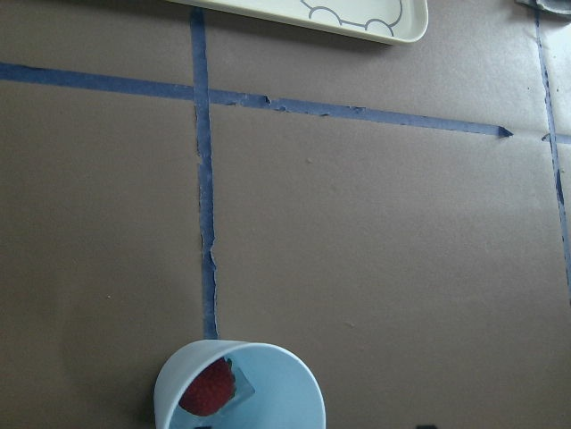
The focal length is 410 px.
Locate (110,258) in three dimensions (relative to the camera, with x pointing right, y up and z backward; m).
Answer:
(-0.102, -0.024, -0.241)

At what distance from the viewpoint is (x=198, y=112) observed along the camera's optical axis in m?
0.28

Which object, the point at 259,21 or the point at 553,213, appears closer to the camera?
the point at 259,21

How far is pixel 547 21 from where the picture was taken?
478 mm

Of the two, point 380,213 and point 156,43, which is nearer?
point 156,43

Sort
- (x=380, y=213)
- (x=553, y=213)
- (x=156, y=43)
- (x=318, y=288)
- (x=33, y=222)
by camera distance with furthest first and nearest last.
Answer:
(x=553, y=213)
(x=380, y=213)
(x=318, y=288)
(x=156, y=43)
(x=33, y=222)

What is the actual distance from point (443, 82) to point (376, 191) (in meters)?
0.14

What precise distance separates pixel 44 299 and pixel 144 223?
0.220 feet

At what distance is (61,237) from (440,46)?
35.7 centimetres

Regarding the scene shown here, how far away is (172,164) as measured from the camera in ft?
0.86

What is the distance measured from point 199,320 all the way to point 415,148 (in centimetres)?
23.1

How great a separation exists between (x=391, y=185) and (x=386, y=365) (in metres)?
0.14

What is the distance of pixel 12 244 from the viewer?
220 millimetres

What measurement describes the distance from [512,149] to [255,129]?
28.3 cm

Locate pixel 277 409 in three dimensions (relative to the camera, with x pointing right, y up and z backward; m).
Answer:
(-0.005, -0.106, -0.229)

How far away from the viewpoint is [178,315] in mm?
255

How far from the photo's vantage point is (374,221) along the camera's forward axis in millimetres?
332

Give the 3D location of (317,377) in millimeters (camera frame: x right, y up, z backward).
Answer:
(22, -113, -293)

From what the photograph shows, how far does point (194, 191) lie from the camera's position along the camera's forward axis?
26.8 cm

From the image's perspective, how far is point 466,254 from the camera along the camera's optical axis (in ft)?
1.23

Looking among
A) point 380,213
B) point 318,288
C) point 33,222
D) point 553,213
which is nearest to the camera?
point 33,222

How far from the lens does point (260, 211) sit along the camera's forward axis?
287 mm

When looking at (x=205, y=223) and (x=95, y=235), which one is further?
(x=205, y=223)
